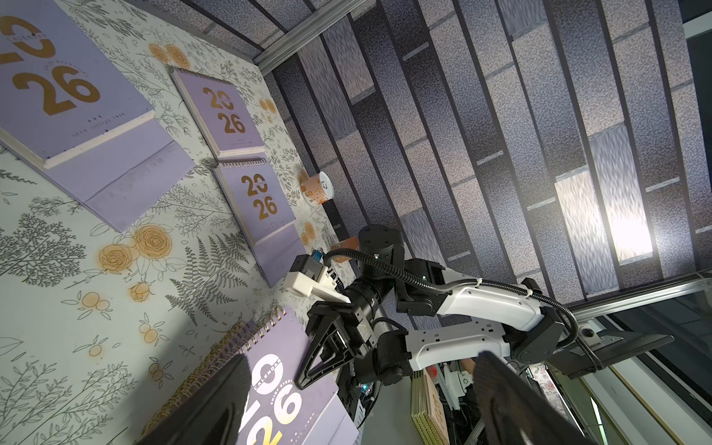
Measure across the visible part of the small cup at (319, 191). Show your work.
True size ≈ 7.1 cm
Edges: (311, 177), (325, 201)
Apparent size = √((325 − 311)² + (201 − 177)²) = 28 px
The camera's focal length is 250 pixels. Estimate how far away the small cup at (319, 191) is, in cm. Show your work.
Depth = focal length × true size ÷ apparent size = 250 × 7.1 ÷ 28 = 63.4 cm
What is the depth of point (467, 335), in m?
0.496
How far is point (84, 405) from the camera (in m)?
0.203
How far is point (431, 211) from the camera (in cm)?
77.1
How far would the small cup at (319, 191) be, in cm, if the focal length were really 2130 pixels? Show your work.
Depth = focal length × true size ÷ apparent size = 2130 × 7.1 ÷ 28 = 540.1 cm
